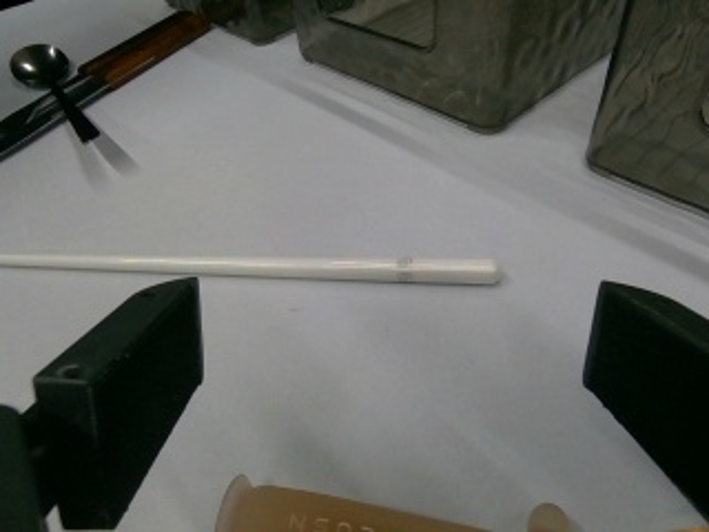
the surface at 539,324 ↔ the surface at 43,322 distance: 179 millimetres
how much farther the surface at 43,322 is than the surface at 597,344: 86 millimetres
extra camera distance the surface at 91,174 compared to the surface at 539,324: 89 millimetres
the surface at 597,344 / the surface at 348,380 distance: 77 millimetres
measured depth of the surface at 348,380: 149 millimetres
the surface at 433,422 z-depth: 137 millimetres
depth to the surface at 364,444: 135 millimetres
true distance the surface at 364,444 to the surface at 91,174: 201 millimetres
